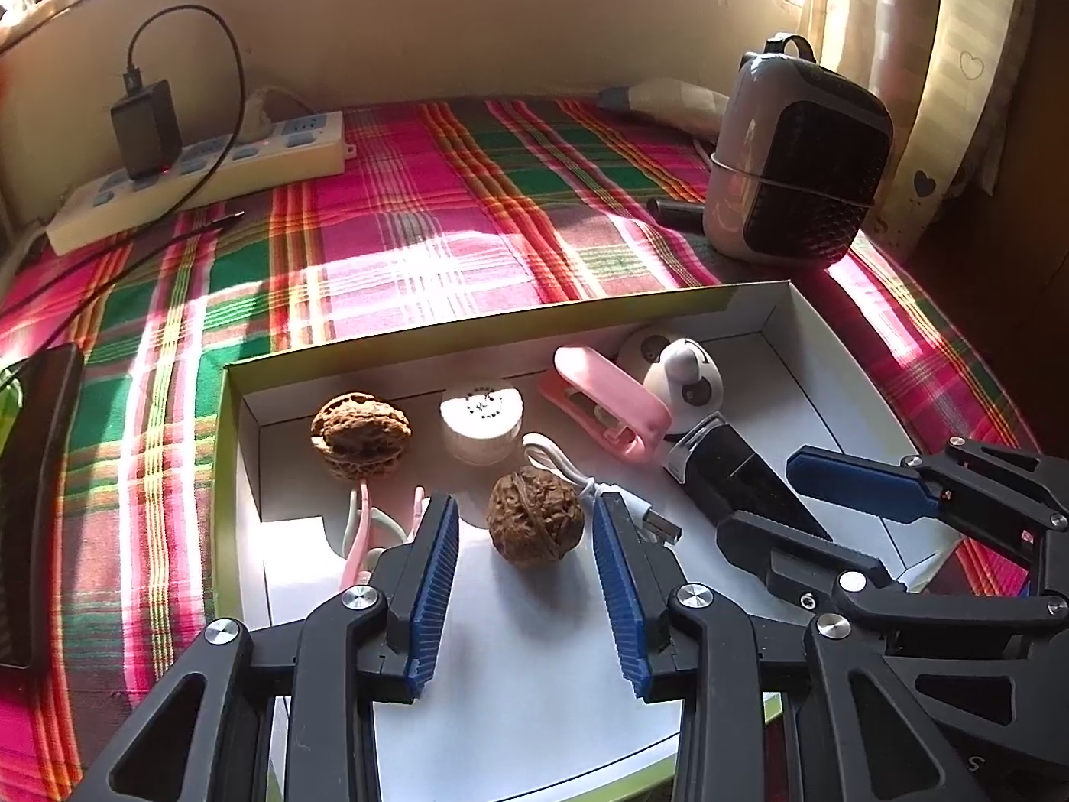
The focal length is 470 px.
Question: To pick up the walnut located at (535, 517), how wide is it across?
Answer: Roughly 2.7 centimetres

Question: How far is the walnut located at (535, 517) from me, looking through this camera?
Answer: Roughly 12.6 centimetres

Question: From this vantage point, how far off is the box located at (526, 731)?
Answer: Roughly 10.8 centimetres

